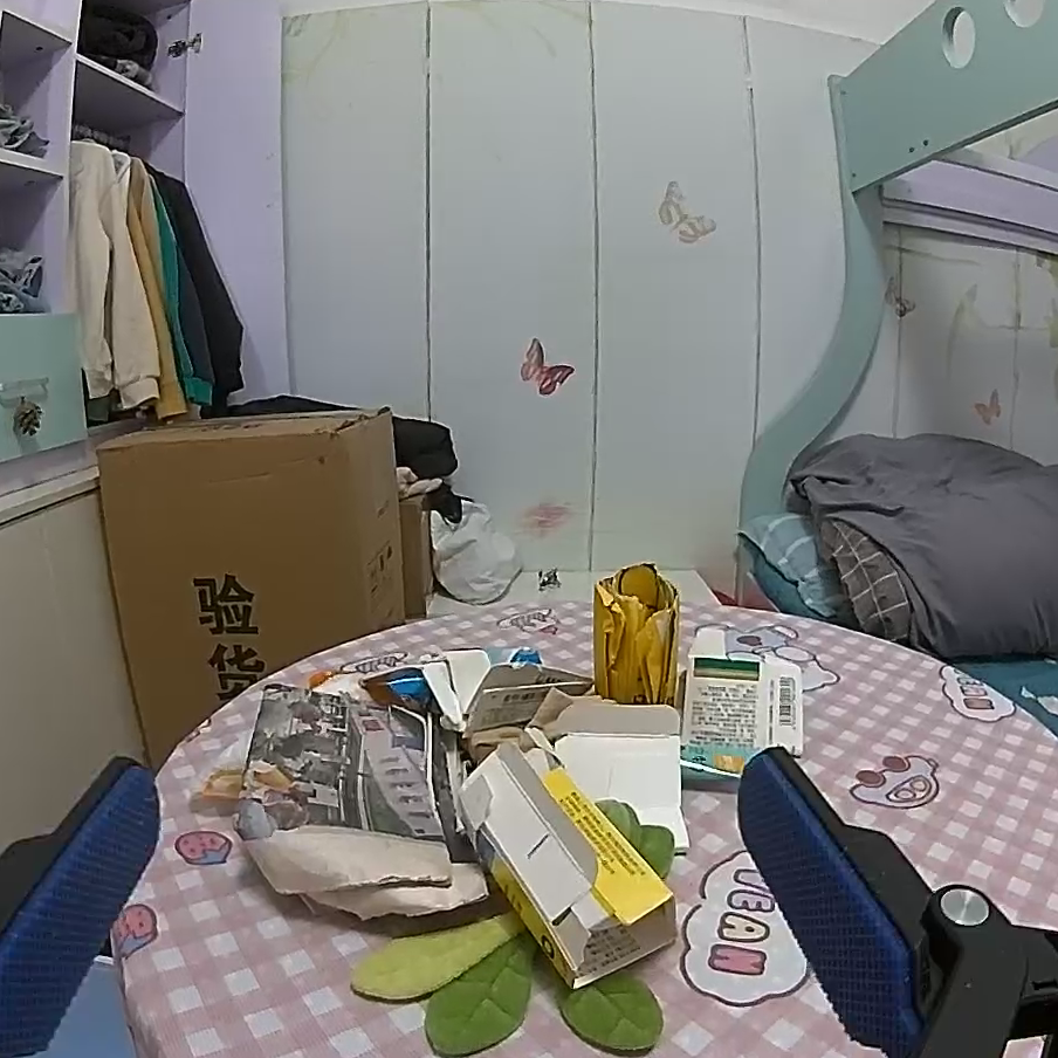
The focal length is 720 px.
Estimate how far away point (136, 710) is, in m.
1.235
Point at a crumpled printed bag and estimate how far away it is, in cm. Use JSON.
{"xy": [352, 783], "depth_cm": 32.3}
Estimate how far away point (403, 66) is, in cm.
148.1
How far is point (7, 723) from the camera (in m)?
0.881
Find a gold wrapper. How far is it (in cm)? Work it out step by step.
Pixel: (636, 637)
Endpoints: (593, 634), (677, 634)
Span in the image = 677 - 593 = 84 px
Real span ≈ 4.7 cm
Depth = focal length · real span / span in the image = 720 · 4.7 / 84 = 40.3 cm
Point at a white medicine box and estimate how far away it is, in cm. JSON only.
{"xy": [727, 719], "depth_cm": 38.5}
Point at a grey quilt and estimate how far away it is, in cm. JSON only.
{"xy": [1008, 561], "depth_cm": 97.0}
